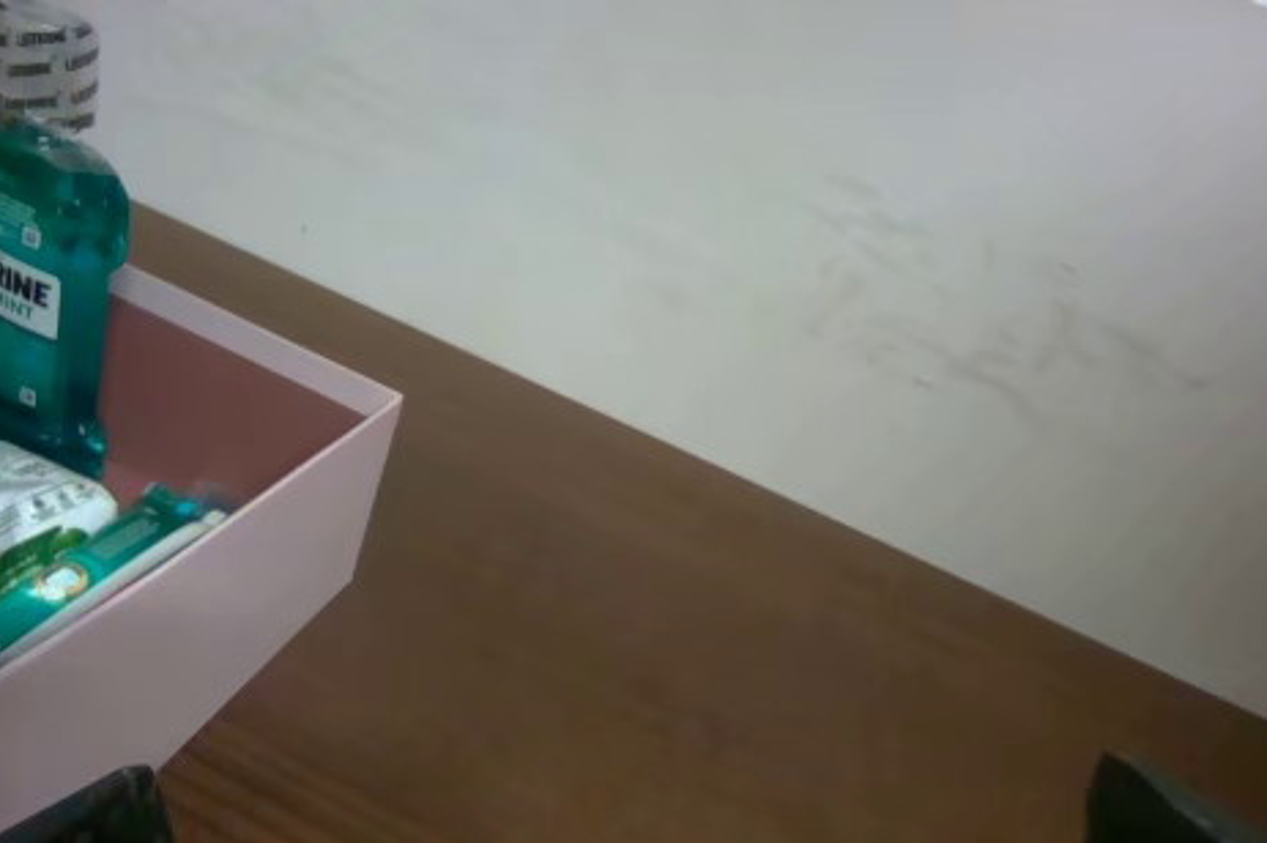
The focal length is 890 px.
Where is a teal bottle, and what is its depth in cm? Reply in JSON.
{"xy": [36, 190], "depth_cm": 29.5}
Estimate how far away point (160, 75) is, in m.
0.618
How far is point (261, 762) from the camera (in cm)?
29.0
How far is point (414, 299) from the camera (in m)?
0.641
